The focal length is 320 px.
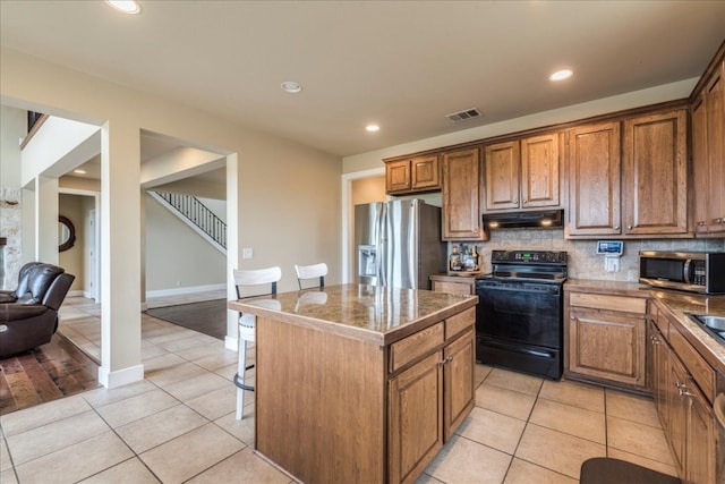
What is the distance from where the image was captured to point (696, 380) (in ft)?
4.30

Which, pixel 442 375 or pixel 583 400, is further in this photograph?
pixel 583 400

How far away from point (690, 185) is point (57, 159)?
23.0 feet

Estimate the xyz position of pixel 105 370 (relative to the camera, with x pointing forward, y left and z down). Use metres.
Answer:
(2.79, 2.24, 1.12)

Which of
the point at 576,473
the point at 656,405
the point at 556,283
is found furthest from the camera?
the point at 556,283

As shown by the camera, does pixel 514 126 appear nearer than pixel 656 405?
No

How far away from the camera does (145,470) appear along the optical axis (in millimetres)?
1760

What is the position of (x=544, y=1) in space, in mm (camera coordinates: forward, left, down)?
(1830, -1044, -1379)

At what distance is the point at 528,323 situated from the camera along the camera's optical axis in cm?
300

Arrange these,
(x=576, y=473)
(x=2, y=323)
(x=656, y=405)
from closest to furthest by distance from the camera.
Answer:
1. (x=576, y=473)
2. (x=656, y=405)
3. (x=2, y=323)

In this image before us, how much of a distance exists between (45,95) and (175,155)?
2463mm

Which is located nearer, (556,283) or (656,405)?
(656,405)

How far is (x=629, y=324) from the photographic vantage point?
2572 mm

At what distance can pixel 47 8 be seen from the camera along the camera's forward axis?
1.90m

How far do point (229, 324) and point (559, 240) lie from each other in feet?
12.7

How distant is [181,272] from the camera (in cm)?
809

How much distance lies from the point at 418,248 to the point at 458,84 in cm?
169

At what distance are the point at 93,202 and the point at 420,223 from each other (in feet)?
26.5

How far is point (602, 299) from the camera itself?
8.79 feet

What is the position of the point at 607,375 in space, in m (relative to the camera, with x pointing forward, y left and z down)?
(2.68, -2.06, 1.12)

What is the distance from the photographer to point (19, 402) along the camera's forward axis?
2484mm

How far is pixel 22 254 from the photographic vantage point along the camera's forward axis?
6004mm

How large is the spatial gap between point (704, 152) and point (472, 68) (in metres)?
1.73
